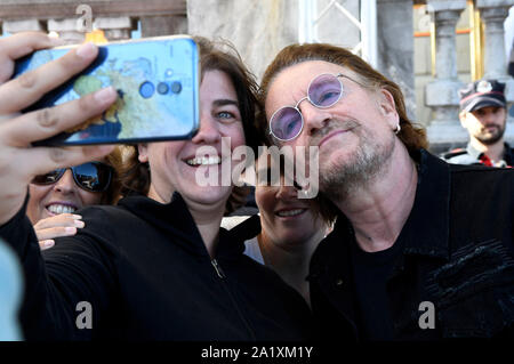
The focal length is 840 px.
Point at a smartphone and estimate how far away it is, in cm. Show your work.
Position in the image: (136, 86)
Endpoints: (24, 111), (198, 86)
Span in the image = sqrt((198 - 24)**2 + (111 - 86)**2) = 176 px
Real span ~ 15.0 cm
Depth = focal length * real span / span in the image = 840 * 15.0 / 176 = 71.6 cm
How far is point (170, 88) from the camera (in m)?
0.727
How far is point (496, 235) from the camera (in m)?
0.955
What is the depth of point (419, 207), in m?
1.029
